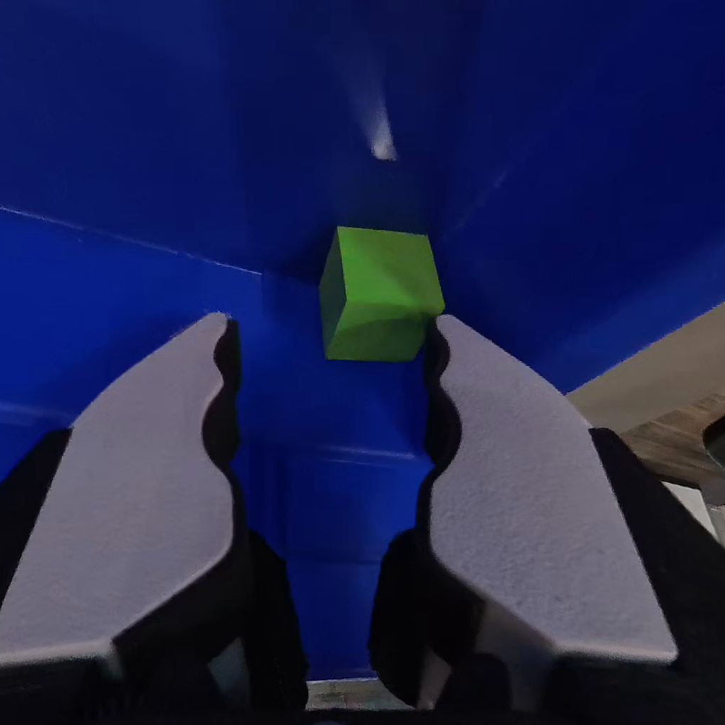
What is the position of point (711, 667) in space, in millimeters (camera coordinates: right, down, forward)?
(36, 32, 61)

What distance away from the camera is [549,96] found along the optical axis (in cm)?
12.1

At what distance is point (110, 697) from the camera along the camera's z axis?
2.44 inches

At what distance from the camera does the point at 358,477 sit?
0.147 m

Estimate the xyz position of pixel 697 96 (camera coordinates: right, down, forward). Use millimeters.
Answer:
(55, -44, 99)

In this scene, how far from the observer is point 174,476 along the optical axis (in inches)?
3.23

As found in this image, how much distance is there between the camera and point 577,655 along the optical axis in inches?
2.45

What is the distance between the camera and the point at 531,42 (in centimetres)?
11.1

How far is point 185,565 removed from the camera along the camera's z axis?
69mm

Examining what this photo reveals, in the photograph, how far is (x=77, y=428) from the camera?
0.090m

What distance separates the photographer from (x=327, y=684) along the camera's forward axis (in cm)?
13.3

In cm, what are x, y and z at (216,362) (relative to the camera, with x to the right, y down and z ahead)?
(-2.9, 0.0, 10.9)
